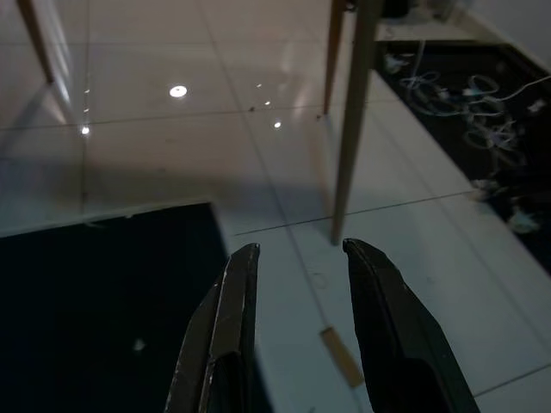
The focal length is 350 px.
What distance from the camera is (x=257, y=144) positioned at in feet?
3.906

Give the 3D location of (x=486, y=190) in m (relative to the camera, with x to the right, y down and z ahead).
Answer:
(0.694, -0.039, 1.144)

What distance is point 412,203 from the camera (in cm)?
112.7

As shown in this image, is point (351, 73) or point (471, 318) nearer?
point (351, 73)

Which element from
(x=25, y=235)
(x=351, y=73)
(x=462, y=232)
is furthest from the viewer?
(x=462, y=232)

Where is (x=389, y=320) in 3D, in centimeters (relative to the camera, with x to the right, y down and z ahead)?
(2.5, 2.6, 7.8)

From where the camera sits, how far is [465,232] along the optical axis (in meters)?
1.082

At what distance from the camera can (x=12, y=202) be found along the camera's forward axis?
2.983 ft

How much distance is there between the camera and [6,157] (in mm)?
994

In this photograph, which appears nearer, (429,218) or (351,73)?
(351,73)

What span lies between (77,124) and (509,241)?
1415 mm

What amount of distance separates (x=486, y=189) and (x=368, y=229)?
1.470ft

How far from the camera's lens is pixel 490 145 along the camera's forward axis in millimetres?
1367

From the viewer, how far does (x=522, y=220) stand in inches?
42.21

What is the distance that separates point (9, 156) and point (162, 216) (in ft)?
1.610

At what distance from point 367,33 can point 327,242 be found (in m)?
0.548

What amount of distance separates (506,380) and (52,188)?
49.48 inches

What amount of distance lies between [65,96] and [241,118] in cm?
60.2

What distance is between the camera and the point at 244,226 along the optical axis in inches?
38.37

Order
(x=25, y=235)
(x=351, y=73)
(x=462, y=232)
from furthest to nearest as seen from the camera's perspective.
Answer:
(x=462, y=232) → (x=25, y=235) → (x=351, y=73)

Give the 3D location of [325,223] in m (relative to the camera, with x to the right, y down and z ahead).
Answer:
(0.144, 0.061, 1.025)

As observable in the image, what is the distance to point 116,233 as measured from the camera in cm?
89.2

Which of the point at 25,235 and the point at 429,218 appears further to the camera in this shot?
the point at 429,218
